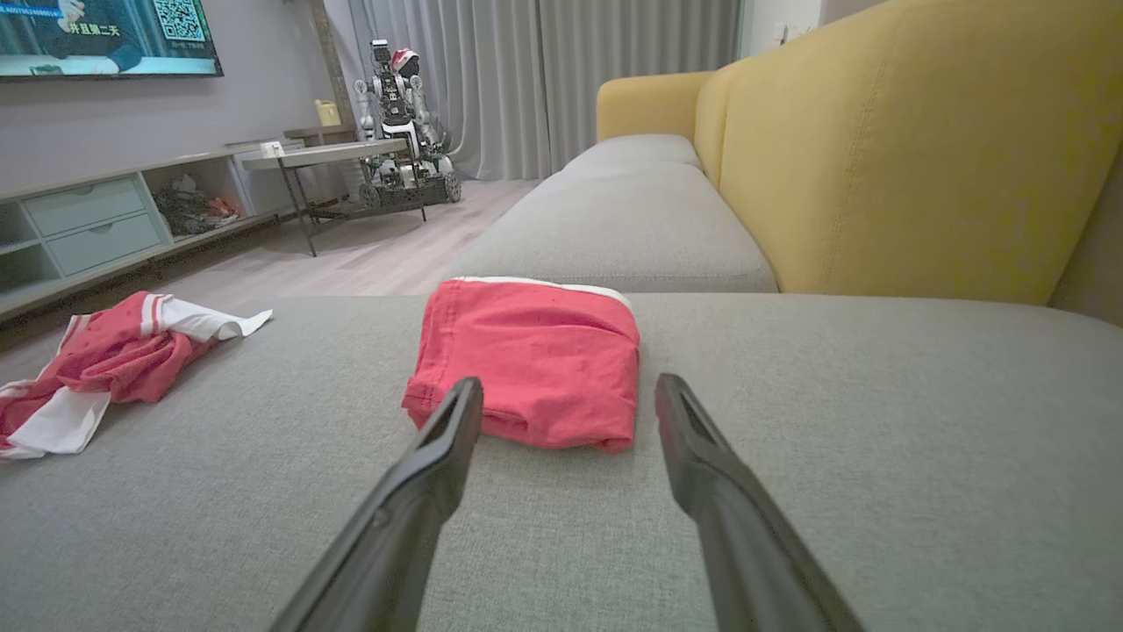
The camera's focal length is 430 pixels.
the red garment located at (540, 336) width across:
153 mm
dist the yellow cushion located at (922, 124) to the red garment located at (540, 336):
506 mm
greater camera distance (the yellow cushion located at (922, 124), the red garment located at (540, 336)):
the yellow cushion
